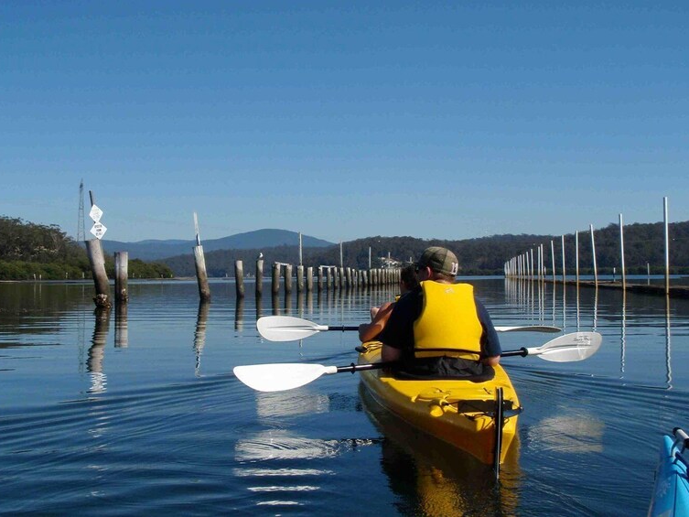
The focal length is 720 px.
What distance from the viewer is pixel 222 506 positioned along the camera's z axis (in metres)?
4.24

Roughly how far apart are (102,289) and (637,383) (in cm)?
1807

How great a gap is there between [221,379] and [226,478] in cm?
403

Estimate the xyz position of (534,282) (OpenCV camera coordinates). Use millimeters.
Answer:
(18541, 2323, 70163)

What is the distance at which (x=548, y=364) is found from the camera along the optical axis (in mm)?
10262

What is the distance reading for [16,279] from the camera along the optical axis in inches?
2782

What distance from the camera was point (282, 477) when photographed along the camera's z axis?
484cm

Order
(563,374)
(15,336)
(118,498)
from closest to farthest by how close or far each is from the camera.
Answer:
1. (118,498)
2. (563,374)
3. (15,336)

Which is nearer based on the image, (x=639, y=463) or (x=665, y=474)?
(x=665, y=474)

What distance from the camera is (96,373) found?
9.32 meters

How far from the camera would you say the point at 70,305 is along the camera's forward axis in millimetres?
25794

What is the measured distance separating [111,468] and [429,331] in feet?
8.53

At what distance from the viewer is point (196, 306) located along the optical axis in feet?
86.3

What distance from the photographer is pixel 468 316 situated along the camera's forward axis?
585 cm

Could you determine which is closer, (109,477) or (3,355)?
(109,477)

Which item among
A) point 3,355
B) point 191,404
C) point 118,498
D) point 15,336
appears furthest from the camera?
point 15,336

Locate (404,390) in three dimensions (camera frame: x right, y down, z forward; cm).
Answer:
(49, 107, 587)

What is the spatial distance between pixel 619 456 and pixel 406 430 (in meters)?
1.61

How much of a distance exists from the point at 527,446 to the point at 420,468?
1037 mm

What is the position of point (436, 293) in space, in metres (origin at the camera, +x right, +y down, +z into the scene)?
(0.75, 0.28, 5.85)

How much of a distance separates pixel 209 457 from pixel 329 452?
902mm

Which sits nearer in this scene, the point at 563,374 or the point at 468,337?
the point at 468,337

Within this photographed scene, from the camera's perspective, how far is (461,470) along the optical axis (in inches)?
192
